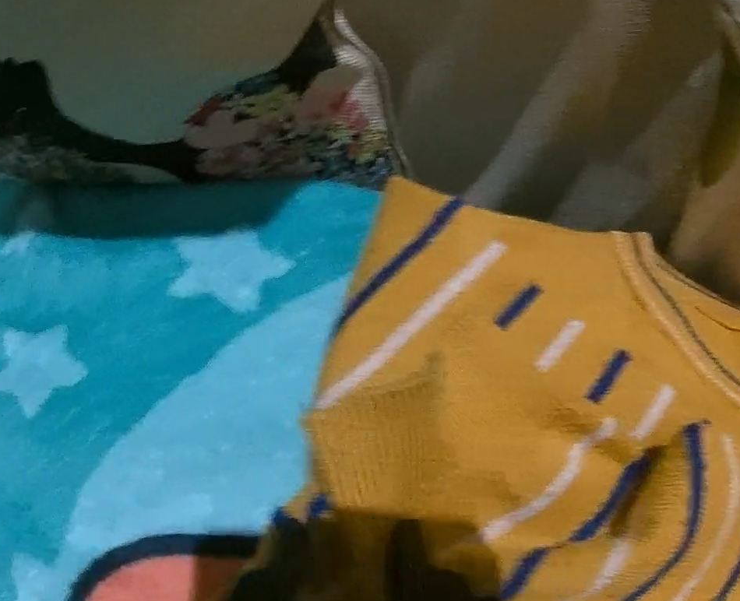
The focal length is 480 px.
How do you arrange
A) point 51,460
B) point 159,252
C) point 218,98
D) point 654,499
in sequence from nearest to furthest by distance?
point 654,499 < point 51,460 < point 218,98 < point 159,252

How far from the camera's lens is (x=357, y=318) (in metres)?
0.165

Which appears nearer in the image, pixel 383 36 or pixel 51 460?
pixel 51 460

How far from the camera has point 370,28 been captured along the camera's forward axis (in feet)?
0.744

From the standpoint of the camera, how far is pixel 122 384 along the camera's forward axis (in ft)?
0.596

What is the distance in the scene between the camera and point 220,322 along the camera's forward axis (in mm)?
200

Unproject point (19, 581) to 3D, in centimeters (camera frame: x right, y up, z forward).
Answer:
(-14.3, -10.5, 12.8)

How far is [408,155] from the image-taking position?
296 mm

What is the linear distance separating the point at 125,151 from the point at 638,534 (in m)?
0.272

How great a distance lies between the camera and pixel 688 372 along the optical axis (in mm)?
168

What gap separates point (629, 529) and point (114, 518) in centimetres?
18.7

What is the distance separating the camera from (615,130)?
0.703 feet

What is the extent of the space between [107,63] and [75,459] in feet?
0.536

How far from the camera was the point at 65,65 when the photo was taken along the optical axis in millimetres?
149

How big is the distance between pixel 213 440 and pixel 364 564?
0.265 ft

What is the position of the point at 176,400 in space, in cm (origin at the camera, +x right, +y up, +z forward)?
(-7.8, -3.8, 17.8)

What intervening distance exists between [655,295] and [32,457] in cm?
28.8

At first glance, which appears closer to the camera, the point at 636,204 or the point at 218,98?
the point at 218,98

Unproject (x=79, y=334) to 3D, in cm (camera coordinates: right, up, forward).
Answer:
(-13.7, -1.0, 19.7)

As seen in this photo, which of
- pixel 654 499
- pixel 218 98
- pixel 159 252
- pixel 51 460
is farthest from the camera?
pixel 159 252

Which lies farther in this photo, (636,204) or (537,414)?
(636,204)

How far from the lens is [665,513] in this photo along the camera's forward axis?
4.91 inches

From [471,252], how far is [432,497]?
0.306ft
